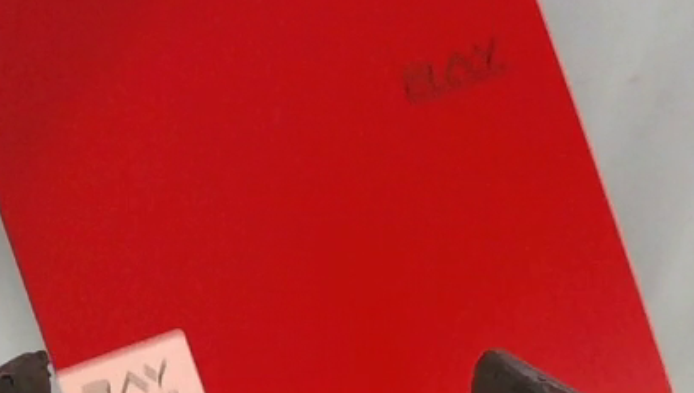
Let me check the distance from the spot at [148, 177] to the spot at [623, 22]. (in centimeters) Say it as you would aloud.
thirty-five centimetres
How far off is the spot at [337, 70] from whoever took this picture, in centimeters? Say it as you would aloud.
thirty-one centimetres
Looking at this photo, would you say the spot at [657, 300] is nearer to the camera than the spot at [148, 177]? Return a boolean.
false
